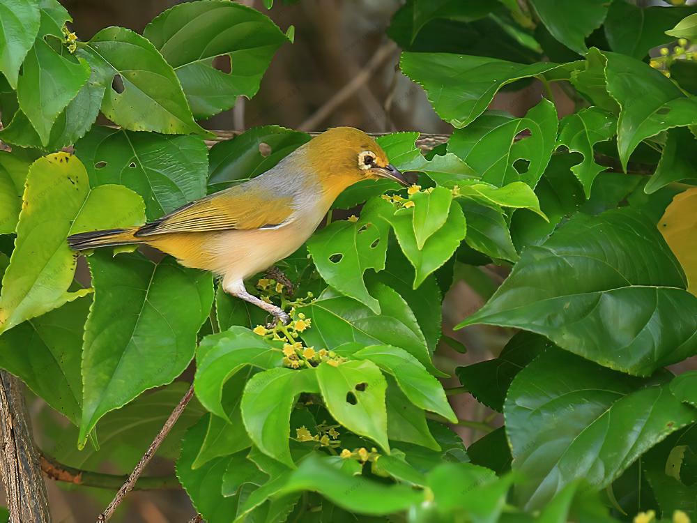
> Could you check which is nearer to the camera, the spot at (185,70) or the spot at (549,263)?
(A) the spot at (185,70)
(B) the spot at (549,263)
B
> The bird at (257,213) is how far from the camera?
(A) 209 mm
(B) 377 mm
B
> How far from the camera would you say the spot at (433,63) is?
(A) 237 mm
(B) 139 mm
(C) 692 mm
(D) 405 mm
D
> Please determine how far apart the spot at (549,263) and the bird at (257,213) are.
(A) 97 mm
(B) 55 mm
A
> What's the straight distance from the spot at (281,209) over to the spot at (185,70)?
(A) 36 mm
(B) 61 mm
B
